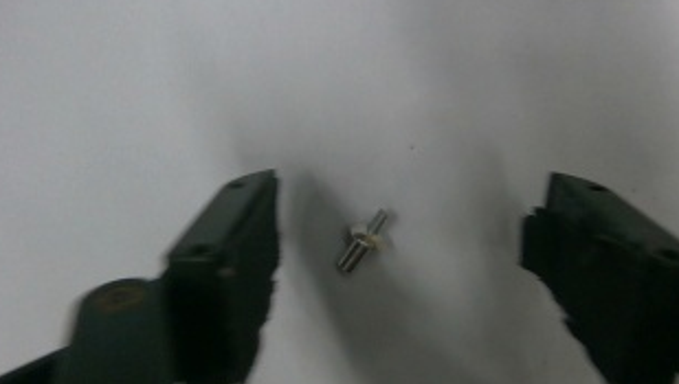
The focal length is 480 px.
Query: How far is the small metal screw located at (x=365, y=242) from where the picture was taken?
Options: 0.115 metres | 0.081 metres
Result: 0.115 metres
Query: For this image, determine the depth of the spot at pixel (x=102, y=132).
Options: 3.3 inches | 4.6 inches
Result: 4.6 inches
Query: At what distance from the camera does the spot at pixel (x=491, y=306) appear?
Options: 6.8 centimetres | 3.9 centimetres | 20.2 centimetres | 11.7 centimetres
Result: 11.7 centimetres
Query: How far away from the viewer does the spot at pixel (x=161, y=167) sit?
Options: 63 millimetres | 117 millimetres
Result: 117 millimetres
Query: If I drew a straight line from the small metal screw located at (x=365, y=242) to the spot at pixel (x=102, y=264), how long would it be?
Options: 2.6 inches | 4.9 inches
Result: 2.6 inches
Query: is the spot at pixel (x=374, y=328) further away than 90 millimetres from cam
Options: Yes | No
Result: Yes
